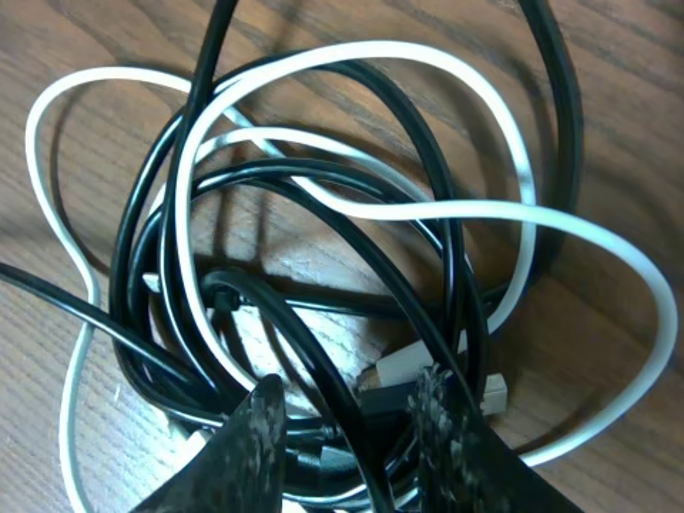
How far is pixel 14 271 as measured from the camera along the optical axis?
12.9cm

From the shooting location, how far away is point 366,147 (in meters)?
0.12

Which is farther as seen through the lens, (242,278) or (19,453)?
(19,453)

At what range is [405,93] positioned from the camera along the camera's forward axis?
11.5 centimetres

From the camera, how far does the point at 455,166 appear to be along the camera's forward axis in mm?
113

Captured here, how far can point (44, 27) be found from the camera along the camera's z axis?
13.9 cm

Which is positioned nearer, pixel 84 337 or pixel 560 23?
pixel 560 23

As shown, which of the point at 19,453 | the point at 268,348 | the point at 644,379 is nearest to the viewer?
the point at 644,379

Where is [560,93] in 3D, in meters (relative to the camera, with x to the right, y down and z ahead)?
(0.050, -0.037, 0.105)

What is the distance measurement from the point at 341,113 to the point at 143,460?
0.12 m

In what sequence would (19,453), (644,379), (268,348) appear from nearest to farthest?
(644,379)
(268,348)
(19,453)

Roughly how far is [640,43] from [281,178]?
0.09 m

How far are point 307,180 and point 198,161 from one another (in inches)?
1.35

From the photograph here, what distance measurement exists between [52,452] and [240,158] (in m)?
0.11

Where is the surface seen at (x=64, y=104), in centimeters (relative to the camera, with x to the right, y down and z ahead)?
(-8.4, -4.6, 13.9)

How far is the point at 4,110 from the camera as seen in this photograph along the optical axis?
0.14m

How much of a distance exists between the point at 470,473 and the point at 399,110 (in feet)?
0.25

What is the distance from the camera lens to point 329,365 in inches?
3.97

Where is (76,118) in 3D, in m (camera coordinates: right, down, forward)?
(-0.080, -0.042, 0.139)

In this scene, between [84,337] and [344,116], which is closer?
[344,116]

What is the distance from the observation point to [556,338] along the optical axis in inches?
4.34

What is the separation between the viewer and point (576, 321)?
4.29 inches
